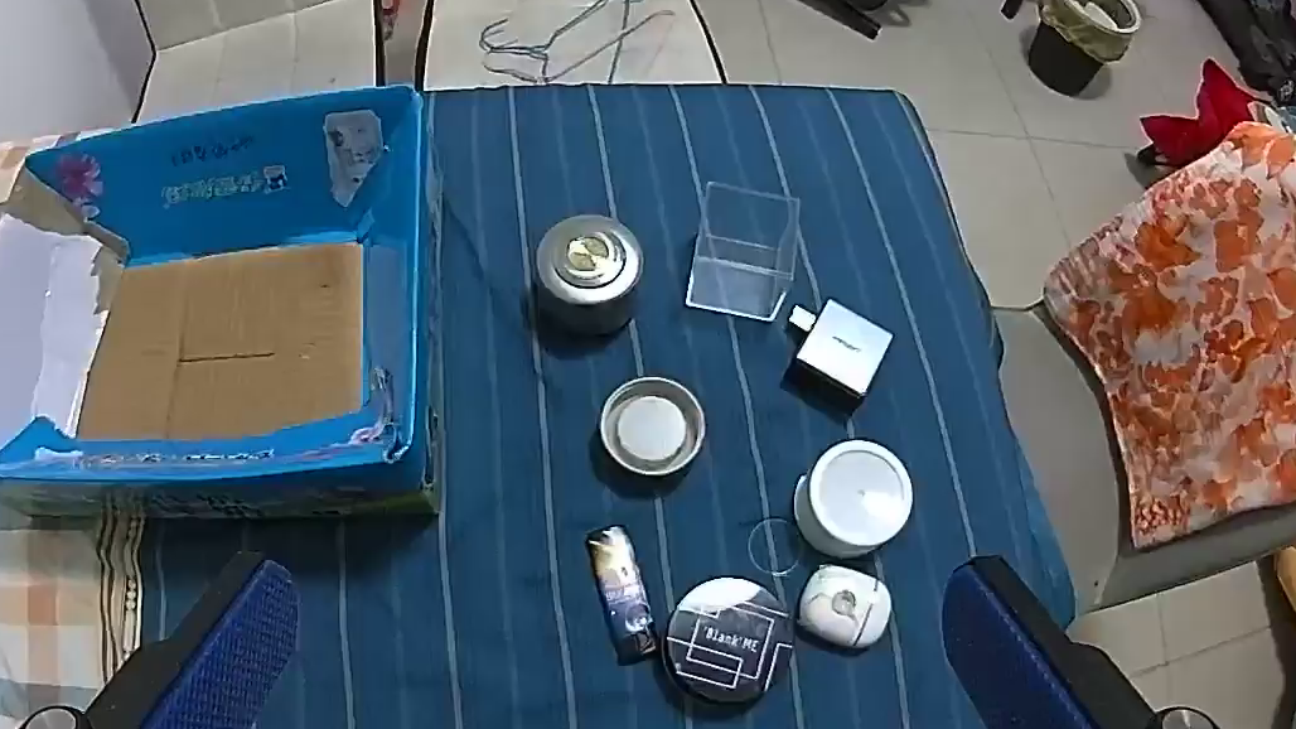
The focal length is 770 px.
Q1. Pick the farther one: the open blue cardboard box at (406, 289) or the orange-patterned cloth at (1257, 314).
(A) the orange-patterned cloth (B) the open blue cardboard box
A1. A

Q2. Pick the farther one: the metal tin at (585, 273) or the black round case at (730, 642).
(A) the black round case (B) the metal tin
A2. B

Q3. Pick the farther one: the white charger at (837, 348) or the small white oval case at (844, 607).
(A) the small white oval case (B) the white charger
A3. B

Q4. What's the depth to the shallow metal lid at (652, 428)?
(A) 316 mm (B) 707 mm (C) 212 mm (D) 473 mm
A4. D

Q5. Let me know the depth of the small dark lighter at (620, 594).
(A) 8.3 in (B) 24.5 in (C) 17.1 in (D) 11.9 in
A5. C

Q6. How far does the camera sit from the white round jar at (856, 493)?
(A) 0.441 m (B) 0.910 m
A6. A

